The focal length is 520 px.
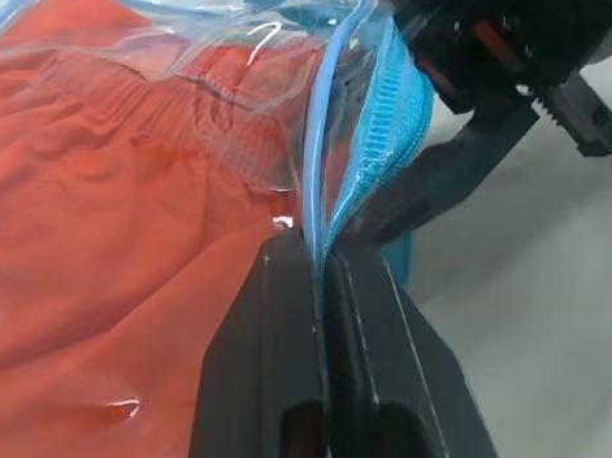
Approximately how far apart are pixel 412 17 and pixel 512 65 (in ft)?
0.104

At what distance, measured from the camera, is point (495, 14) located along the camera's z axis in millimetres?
141

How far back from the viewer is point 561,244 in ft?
0.727

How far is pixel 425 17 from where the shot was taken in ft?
0.488

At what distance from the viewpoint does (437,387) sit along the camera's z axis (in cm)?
6.2

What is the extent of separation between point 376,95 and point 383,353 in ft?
0.189

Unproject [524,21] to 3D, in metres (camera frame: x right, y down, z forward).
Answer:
(0.060, -0.057, 0.141)

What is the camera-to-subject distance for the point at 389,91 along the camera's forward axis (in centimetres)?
10.6

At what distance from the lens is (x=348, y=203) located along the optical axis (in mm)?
89

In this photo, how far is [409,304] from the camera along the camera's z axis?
0.071m

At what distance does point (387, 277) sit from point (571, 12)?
11.3 centimetres

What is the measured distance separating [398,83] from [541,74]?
64 millimetres

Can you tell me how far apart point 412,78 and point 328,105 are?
0.020 meters

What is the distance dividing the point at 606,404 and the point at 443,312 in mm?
64

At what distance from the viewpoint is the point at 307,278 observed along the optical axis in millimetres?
75

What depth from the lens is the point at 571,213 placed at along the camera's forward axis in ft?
0.762

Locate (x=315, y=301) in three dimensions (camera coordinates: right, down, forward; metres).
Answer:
(0.001, 0.010, 0.072)

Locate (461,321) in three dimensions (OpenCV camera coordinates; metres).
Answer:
(0.057, 0.034, 0.194)
